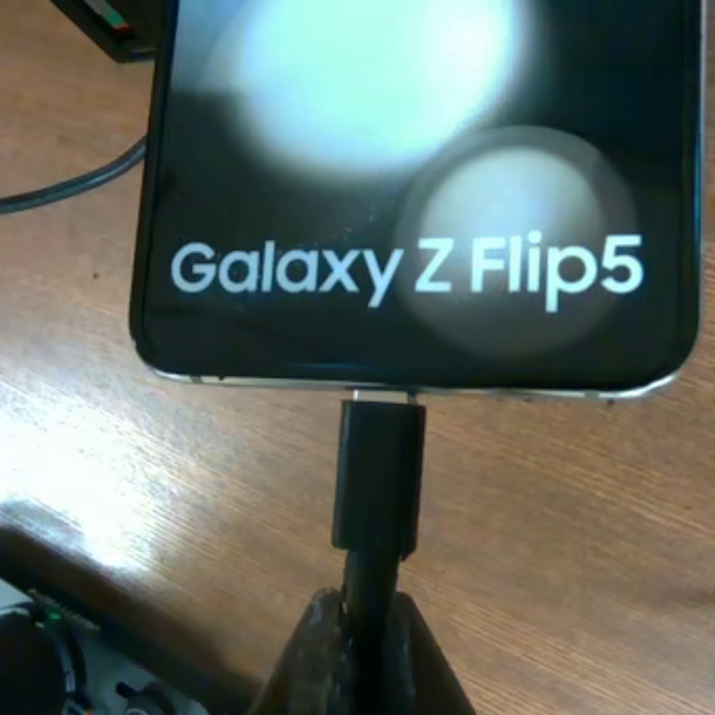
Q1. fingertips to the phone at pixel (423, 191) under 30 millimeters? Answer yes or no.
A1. no

